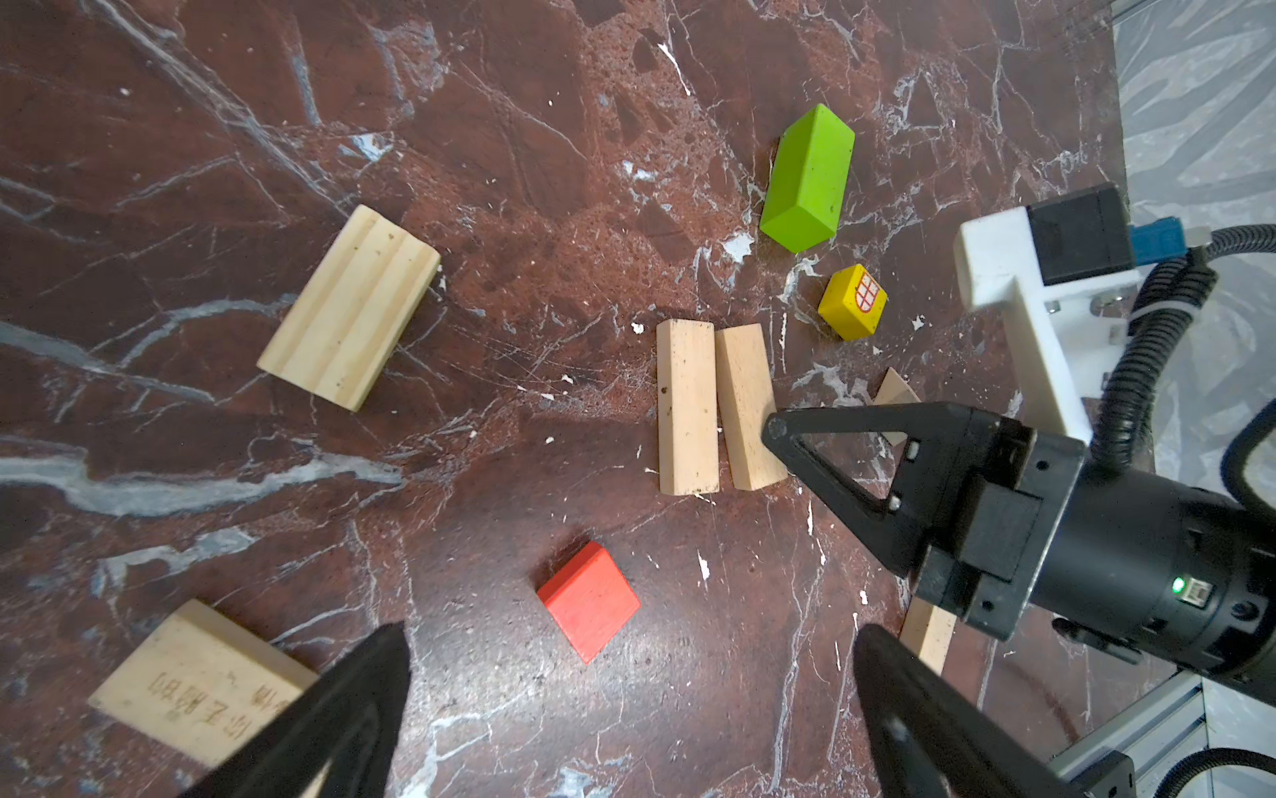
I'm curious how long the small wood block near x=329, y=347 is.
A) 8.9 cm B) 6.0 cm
B) 6.0 cm
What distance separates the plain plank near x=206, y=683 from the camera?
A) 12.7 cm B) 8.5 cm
A) 12.7 cm
